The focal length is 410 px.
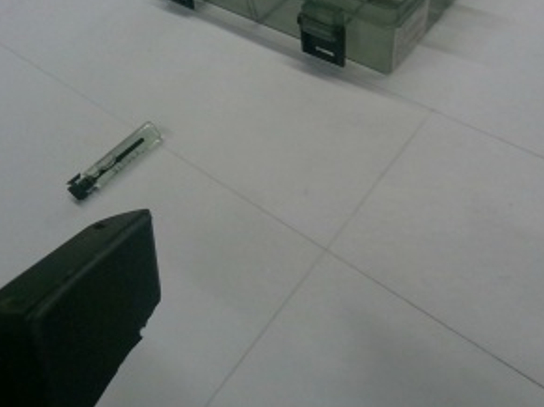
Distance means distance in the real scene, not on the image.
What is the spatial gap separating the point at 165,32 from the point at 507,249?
0.784 ft

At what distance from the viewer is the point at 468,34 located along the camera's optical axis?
0.221 metres

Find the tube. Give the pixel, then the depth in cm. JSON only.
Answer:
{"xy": [114, 159], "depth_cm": 21.4}

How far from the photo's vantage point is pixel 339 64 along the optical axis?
0.711ft

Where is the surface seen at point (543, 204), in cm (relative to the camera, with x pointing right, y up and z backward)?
(11.8, 0.0, -16.4)

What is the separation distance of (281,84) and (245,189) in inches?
2.73

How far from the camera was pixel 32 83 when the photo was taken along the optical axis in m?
0.270

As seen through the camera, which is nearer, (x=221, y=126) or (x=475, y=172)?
(x=475, y=172)

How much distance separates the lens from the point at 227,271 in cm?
17.9

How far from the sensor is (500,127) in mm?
187

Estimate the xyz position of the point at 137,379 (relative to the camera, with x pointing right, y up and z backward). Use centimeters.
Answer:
(-5.1, -6.8, -16.4)

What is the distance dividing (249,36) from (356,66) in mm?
73

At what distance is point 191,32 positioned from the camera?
26.7cm

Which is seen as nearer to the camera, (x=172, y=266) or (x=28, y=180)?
(x=172, y=266)

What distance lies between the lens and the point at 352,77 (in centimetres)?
22.1

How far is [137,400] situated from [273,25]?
20.9 centimetres

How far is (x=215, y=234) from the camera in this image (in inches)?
7.43

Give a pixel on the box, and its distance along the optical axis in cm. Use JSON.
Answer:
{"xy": [335, 8], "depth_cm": 19.5}

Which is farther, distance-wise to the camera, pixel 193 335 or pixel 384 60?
pixel 384 60
